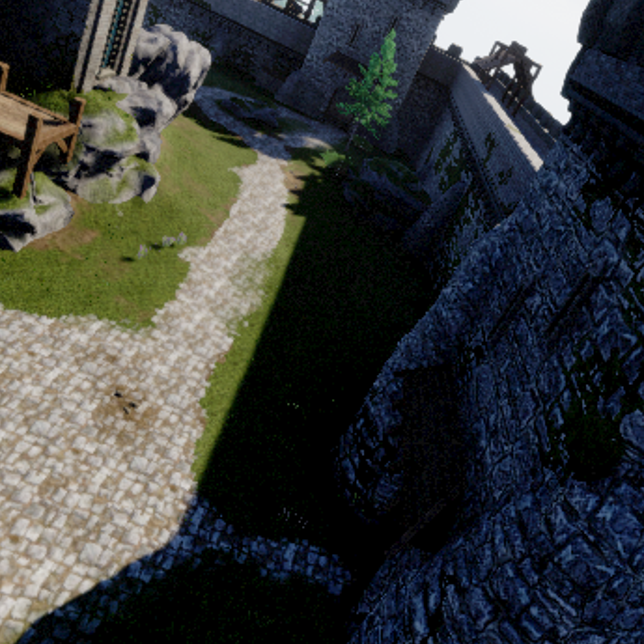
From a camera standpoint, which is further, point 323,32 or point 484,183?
point 323,32

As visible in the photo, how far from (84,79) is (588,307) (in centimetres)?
2394

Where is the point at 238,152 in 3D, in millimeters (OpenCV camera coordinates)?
(-5587, -11693, 40232)

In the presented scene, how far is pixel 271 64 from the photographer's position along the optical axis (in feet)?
189

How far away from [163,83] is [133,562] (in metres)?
25.2

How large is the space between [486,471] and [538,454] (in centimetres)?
196

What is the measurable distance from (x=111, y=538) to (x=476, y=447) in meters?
9.31

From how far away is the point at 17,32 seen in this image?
81.4 ft

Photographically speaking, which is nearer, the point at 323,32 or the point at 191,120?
the point at 191,120

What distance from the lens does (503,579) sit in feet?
33.5

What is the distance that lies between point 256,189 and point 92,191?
11881 millimetres

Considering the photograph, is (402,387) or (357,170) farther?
(357,170)

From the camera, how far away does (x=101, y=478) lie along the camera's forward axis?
673 inches

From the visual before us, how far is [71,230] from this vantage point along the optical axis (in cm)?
2489

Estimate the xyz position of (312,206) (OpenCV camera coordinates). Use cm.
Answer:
(-50, -758, 3796)

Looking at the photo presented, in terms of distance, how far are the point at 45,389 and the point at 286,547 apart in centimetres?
833

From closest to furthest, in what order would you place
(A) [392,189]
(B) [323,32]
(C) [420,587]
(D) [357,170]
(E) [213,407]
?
1. (C) [420,587]
2. (E) [213,407]
3. (A) [392,189]
4. (D) [357,170]
5. (B) [323,32]

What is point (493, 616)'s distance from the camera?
10.3 metres

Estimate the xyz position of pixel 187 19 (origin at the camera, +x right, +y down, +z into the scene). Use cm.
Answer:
(-1293, -2952, 5656)

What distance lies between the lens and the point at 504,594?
1014cm

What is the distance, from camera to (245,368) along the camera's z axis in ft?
74.9

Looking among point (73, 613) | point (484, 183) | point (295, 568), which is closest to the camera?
point (73, 613)

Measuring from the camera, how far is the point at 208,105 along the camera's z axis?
4425cm
